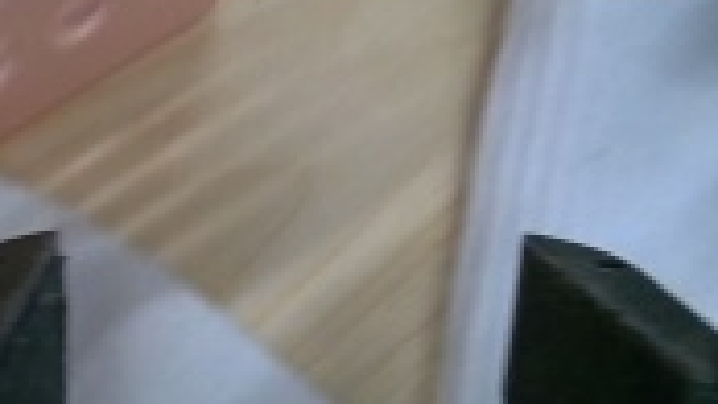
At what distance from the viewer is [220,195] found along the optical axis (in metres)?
0.135

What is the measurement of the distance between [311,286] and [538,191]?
0.039m

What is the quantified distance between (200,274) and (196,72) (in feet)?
0.112

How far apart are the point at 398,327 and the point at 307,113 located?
3.7 cm

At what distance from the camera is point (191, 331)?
0.359 feet

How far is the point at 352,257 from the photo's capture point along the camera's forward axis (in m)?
0.136

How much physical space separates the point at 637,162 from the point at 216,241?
6.8cm

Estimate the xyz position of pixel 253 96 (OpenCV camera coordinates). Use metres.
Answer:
(-0.017, -0.017, 0.143)

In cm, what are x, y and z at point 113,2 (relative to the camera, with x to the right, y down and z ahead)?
(-3.3, -2.7, 11.9)

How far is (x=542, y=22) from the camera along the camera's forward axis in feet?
0.523

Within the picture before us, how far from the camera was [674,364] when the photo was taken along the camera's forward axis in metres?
0.074

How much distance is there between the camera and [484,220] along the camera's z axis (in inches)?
5.64

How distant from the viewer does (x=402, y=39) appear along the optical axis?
0.154 m

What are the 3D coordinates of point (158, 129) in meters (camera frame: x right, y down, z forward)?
(-0.031, -0.011, 0.137)

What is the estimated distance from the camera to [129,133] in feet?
0.445

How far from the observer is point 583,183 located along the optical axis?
0.483ft

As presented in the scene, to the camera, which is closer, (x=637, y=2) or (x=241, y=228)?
(x=241, y=228)

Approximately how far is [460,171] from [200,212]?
42 millimetres
